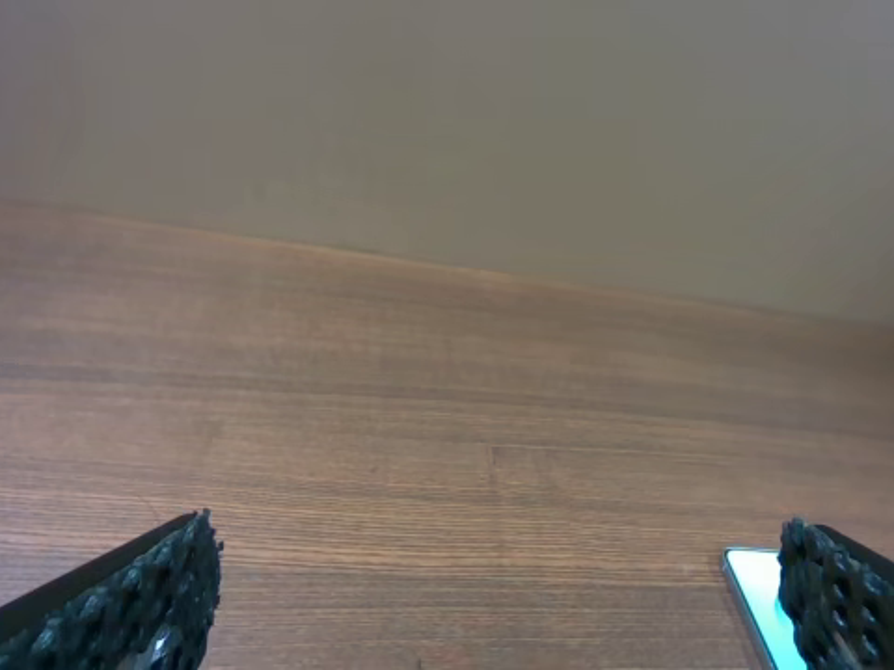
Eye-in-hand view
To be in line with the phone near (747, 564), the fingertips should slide 0.13 m right.
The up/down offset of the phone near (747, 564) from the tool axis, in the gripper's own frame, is 0.19 m down.
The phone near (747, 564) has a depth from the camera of 0.34 m.
